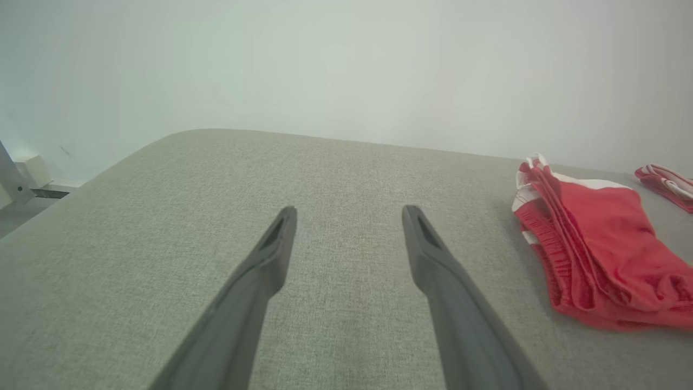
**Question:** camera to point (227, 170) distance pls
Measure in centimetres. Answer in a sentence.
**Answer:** The distance between the lens and point (227, 170) is 33.1 centimetres.

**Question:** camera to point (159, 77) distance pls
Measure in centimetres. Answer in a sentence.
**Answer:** In this image, the depth of point (159, 77) is roughly 56.5 centimetres.

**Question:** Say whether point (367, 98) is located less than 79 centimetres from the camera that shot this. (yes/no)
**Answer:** yes

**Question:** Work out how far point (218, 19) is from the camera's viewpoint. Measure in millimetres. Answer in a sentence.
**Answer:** The estimated depth of point (218, 19) from the camera is 509 millimetres.

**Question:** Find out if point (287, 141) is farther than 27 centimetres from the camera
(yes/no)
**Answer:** yes

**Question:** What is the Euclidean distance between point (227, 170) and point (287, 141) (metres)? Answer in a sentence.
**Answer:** The vector from point (227, 170) to point (287, 141) has a length of 0.128 metres.

